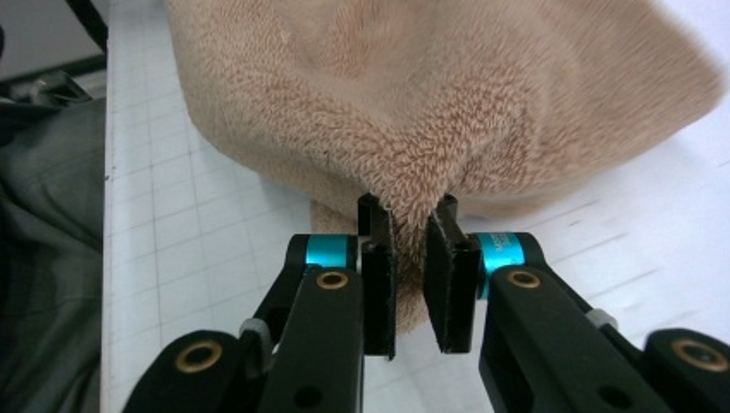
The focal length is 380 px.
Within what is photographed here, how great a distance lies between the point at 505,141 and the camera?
0.386 feet

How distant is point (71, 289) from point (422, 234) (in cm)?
29.9

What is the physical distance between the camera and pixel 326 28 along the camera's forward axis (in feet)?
0.60

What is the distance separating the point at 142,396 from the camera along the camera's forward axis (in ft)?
0.16

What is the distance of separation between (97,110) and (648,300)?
1.453 feet

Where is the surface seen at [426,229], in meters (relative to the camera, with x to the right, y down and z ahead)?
(0.016, 0.006, 0.095)

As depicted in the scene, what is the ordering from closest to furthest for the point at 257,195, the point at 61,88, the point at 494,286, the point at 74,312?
1. the point at 494,286
2. the point at 257,195
3. the point at 74,312
4. the point at 61,88

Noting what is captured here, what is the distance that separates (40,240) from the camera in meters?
0.29

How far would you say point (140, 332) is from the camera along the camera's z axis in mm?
170

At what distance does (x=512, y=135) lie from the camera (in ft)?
0.38

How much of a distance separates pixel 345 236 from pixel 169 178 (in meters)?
0.17

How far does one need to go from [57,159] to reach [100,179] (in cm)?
4.3

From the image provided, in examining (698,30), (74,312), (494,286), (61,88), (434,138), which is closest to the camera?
(494,286)

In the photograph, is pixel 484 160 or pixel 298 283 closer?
pixel 298 283

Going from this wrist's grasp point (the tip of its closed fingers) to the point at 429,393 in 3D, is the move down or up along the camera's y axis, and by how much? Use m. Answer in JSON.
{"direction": "down", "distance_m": 0.067}

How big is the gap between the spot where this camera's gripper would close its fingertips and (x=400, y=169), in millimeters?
23

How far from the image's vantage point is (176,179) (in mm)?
213

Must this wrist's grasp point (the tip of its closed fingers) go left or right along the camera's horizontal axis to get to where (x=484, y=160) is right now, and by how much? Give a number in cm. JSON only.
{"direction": "right", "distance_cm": 2.9}

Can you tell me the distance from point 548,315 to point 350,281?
3.4cm

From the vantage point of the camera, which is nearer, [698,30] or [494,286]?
[494,286]

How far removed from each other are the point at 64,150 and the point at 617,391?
0.41 m

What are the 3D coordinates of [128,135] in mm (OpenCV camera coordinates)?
(-149, -45, 235)

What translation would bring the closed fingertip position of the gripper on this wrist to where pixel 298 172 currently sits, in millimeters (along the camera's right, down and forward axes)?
(-31, -18, 16)

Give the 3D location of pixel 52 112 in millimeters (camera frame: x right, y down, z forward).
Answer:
(-301, -90, 358)

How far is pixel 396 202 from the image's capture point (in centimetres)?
9.5

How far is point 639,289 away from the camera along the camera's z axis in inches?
6.26

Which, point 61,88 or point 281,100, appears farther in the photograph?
point 61,88
